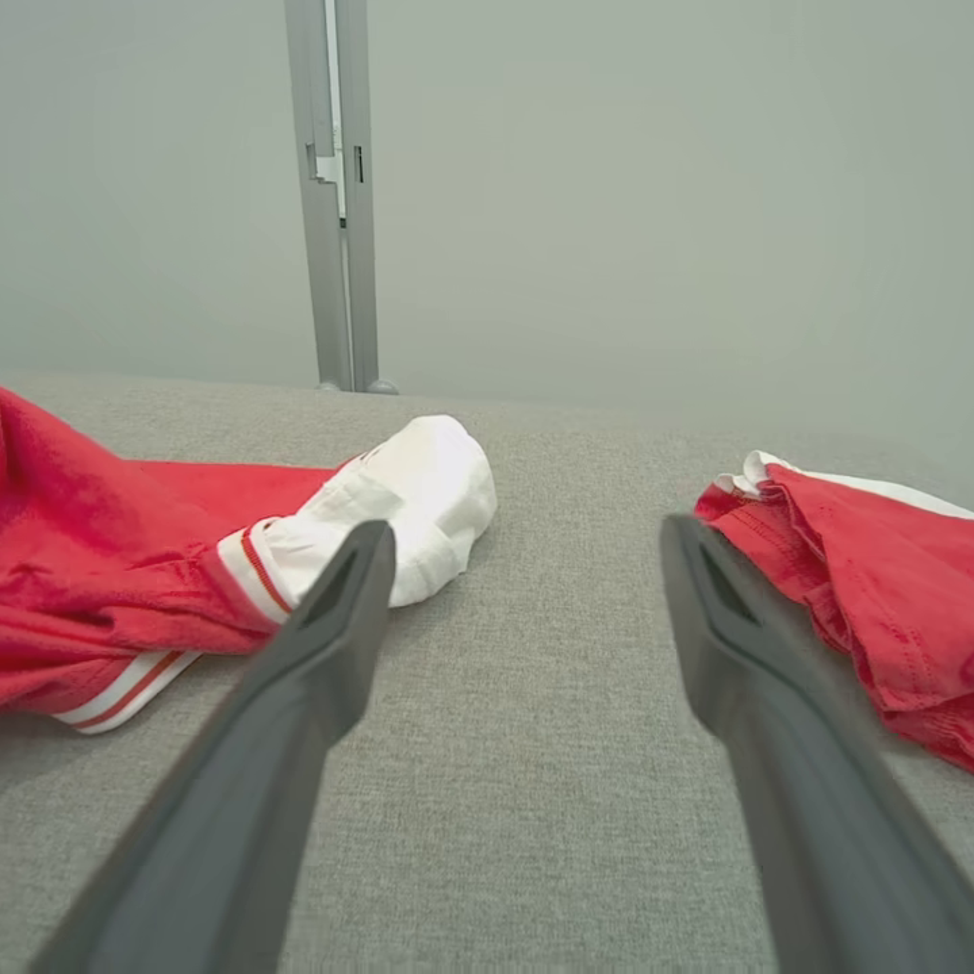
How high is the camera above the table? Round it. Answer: The camera is at 0.21 metres.
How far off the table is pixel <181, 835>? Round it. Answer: Its height is 0.15 metres.
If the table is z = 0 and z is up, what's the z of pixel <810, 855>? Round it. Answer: It's 0.15 metres up.
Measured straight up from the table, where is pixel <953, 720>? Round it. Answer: Its height is 0.02 metres.
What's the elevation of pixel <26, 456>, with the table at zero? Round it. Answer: Its height is 0.05 metres.
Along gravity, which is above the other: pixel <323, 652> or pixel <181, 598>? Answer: It's pixel <323, 652>.
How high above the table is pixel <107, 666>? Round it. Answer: It's 0.03 metres up.
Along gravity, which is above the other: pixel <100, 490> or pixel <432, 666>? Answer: Pixel <100, 490> is higher.
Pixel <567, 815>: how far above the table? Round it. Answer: Its height is 0.00 metres.
